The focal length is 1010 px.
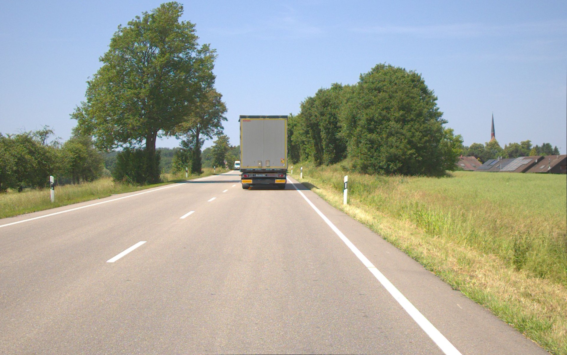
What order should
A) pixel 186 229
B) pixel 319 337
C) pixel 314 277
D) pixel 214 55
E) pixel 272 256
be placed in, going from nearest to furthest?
1. pixel 319 337
2. pixel 314 277
3. pixel 272 256
4. pixel 186 229
5. pixel 214 55

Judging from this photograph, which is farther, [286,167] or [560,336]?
[286,167]

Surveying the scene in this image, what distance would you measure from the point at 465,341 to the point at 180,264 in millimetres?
7049

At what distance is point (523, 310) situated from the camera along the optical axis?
34.5 feet

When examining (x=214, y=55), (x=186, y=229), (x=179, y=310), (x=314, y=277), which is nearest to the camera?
(x=179, y=310)

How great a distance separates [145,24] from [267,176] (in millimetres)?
23895

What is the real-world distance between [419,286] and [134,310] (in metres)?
3.92

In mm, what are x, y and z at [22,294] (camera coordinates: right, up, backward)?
(-2937, -1362, -11490)

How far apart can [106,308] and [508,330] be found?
13.5ft

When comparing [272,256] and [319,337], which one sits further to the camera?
[272,256]

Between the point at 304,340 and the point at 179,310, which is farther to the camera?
the point at 179,310

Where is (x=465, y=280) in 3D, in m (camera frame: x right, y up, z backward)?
(2.37, -1.35, -13.01)

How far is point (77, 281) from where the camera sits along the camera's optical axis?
507 inches

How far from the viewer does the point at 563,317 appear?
35.4 ft

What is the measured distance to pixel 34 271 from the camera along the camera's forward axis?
14.0 m

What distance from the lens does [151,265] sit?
49.1 ft

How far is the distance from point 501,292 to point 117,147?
6734 centimetres

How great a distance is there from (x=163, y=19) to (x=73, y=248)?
190 feet

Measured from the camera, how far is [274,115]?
175 ft

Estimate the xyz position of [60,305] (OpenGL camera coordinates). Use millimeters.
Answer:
(-2341, -1377, -10705)

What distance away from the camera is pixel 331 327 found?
9.52 m

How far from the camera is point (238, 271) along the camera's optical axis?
556 inches

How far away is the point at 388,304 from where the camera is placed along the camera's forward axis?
432 inches
